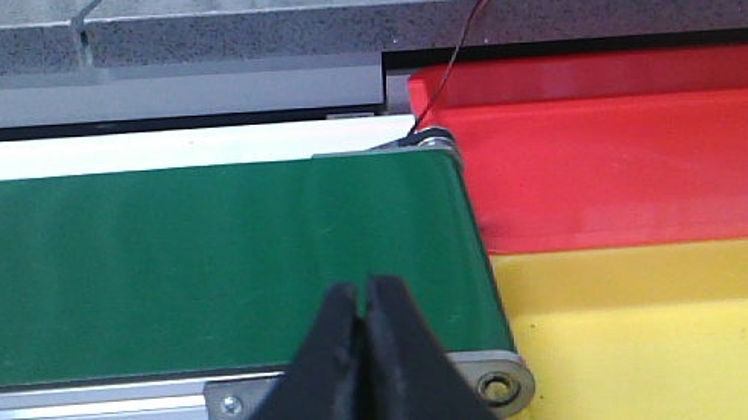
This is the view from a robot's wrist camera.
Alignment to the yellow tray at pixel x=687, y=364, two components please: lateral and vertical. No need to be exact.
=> Right: 6 inches and down: 6 inches.
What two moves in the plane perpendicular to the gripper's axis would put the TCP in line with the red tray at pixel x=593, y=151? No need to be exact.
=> Right: 6 inches and down: 5 inches.
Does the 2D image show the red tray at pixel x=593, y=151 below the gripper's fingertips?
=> No.
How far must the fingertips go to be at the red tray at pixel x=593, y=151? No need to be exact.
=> Approx. 17 inches.
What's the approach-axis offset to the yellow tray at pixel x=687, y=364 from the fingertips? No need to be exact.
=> Approx. 7 inches.
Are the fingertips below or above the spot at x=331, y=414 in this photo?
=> Above.
